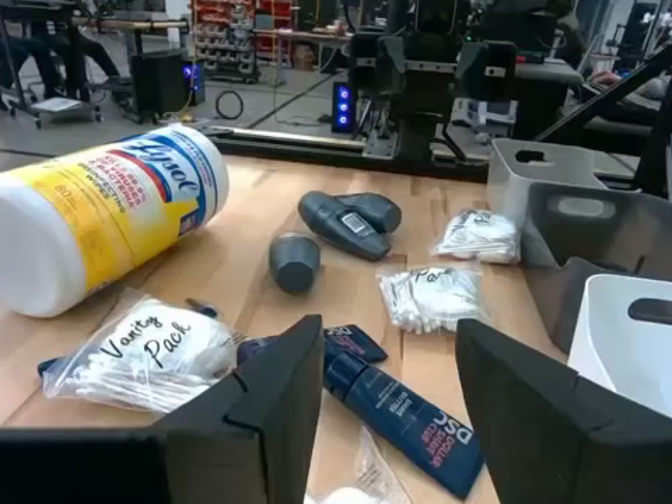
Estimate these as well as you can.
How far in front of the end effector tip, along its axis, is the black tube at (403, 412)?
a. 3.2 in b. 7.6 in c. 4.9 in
c
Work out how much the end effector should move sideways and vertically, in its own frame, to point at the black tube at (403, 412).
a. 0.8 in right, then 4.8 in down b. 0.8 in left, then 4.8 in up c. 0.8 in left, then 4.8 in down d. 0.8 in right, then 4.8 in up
a
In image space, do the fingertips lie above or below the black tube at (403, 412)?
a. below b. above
b
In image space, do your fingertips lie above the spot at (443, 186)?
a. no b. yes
a
